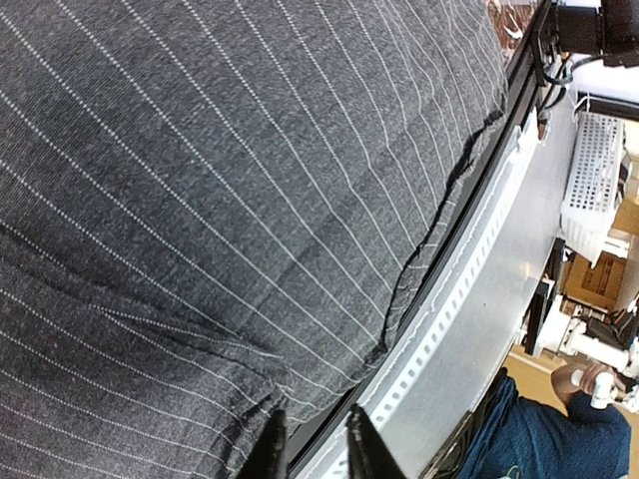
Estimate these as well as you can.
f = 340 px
sideways and vertical correction to aim the gripper at the cloth @ (232, 174)?
=> 25 millimetres to the left; 66 millimetres up
How much reach is still needed along the approach axis to get level with the cloth @ (232, 174)?
=> 32 millimetres
